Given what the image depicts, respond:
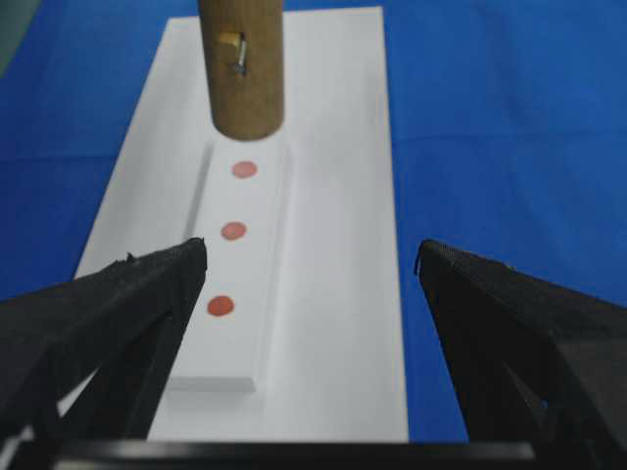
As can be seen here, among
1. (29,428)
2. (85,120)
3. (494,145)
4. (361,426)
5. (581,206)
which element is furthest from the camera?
(85,120)

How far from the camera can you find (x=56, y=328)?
97 mm

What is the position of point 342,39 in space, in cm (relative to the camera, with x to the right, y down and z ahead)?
(3.8, -18.5, 59.9)

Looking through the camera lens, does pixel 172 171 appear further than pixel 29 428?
Yes

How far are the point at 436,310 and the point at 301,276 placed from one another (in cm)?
26.6

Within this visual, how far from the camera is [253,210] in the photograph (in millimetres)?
433

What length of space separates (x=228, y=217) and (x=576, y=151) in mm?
268

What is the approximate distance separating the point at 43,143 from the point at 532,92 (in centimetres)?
42.0

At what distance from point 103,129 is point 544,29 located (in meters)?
0.415

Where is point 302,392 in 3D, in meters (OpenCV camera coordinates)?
(-0.001, 0.092, 0.358)

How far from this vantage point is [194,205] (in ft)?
1.536

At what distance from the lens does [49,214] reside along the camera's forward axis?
47.8 cm

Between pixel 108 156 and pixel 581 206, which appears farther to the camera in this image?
pixel 108 156

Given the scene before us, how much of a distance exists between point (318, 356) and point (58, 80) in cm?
40.0

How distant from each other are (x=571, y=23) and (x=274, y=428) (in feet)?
1.557

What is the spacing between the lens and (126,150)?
1.701ft

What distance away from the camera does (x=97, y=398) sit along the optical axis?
0.422 ft

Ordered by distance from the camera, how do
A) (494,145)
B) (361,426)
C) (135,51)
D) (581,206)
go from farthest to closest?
(135,51), (494,145), (581,206), (361,426)

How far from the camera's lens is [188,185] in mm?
483

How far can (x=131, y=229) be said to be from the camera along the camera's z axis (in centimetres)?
45.7

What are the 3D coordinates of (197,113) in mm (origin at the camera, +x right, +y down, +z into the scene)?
(-92, -104, 543)

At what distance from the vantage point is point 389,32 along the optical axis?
603 mm
